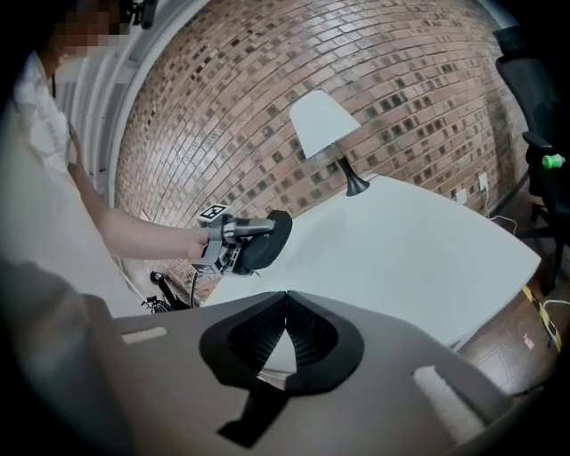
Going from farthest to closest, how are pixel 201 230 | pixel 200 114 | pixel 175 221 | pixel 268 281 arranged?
pixel 175 221
pixel 200 114
pixel 268 281
pixel 201 230

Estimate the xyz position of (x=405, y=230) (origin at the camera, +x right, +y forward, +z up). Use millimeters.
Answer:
(210, 193, -8)

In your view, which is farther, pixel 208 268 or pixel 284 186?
pixel 284 186

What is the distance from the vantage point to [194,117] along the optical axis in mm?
546

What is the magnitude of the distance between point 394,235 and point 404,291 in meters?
0.113

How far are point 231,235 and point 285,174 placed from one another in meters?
0.448

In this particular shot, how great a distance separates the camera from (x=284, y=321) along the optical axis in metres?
0.099

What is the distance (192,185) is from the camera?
2.434 feet

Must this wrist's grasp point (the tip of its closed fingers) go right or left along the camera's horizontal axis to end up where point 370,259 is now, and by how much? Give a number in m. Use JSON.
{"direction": "right", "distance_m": 0.147}

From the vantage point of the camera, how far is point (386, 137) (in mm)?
437

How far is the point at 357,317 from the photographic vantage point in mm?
64

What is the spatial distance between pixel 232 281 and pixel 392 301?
51.6 cm

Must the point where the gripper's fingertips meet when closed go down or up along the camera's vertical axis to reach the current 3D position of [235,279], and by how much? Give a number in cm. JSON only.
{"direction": "down", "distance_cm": 15.7}

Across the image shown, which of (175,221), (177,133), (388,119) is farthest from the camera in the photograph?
(175,221)

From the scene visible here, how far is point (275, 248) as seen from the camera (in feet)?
0.865

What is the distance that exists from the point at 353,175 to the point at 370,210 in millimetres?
192

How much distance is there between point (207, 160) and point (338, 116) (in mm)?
690

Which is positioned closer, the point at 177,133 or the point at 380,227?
the point at 380,227

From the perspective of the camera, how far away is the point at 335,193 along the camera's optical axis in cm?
59.9

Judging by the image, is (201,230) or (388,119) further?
(388,119)

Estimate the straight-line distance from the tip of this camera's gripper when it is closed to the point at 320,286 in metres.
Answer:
0.147

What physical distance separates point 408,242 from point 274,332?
0.745 ft

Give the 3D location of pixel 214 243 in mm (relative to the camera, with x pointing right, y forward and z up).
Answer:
(-143, 246, -36)

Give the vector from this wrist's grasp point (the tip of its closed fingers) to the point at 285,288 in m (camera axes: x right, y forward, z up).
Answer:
(0.004, 0.172, -0.084)

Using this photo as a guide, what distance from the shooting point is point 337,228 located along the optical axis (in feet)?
1.157

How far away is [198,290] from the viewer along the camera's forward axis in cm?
137.1

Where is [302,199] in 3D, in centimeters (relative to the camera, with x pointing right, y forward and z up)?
(7.7, 64.7, 12.5)
